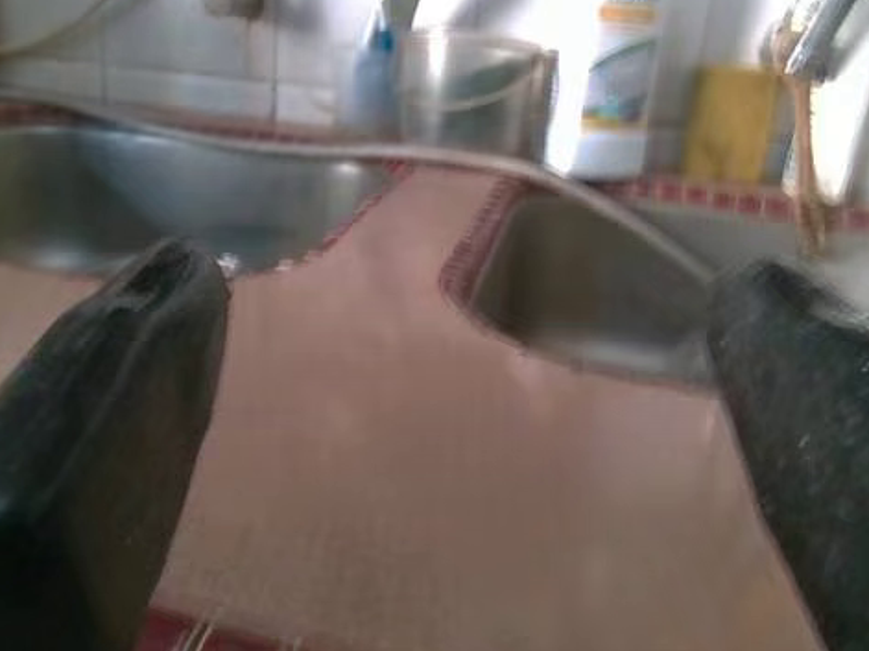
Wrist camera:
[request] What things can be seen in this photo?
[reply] Gripper fingers, a countertop, sink basins, bottles, a clear container, a yellow block, a faucet and wall tiles.
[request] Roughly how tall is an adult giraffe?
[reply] An adult giraffe is usually about 4.3 to 5.5 metres tall.
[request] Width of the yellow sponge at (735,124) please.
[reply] ~2.6 in
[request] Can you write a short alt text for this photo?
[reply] A blurry view between two gripper fingers of a kitchen counter with sink basins and items along a tiled wall.
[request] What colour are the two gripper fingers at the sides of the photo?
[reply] The gripper fingers are black.
